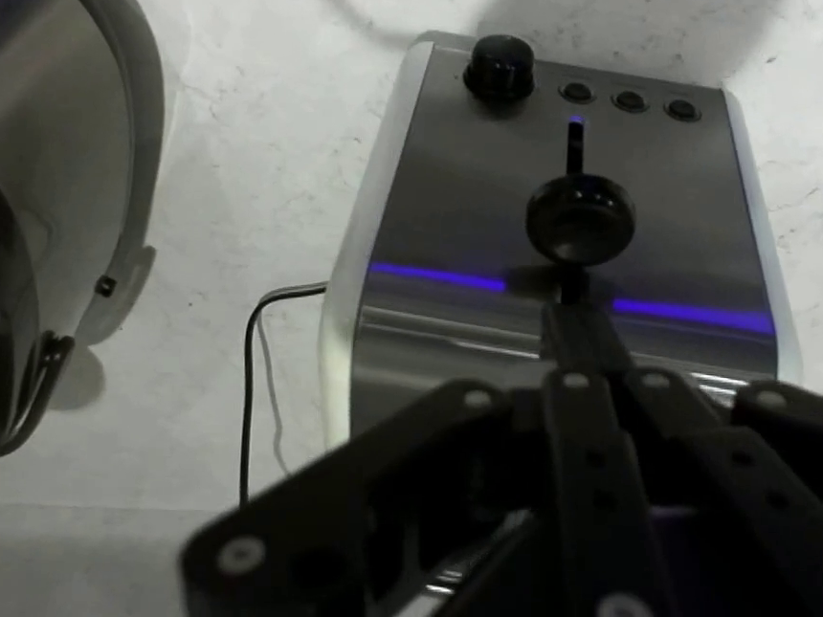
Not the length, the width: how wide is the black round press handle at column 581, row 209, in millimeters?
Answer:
31 millimeters.
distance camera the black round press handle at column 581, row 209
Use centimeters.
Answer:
20.2 centimeters.
